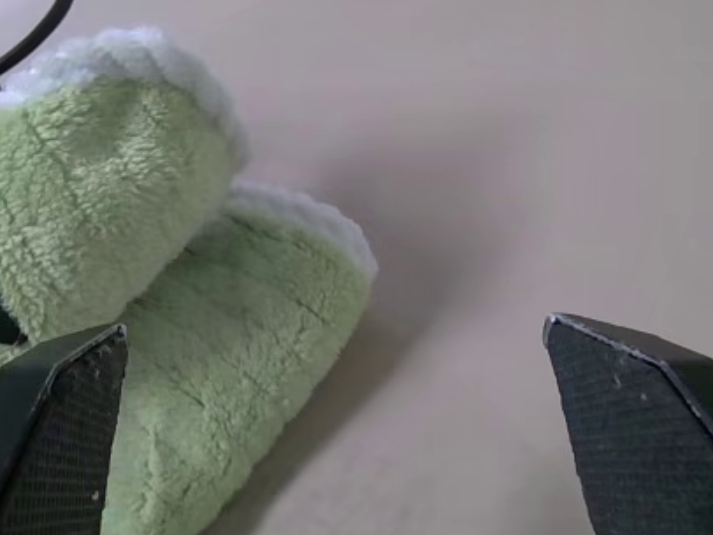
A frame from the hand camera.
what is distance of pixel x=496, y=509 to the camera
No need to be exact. 0.15 m.
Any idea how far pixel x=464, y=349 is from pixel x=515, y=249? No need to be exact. 0.04 m.
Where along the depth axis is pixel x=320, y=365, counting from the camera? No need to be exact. 0.18 m.
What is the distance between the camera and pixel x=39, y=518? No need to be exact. 0.06 m.
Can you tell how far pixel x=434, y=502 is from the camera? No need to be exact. 0.15 m.
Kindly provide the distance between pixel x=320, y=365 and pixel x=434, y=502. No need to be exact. 0.04 m.
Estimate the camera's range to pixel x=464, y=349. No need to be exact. 0.18 m.
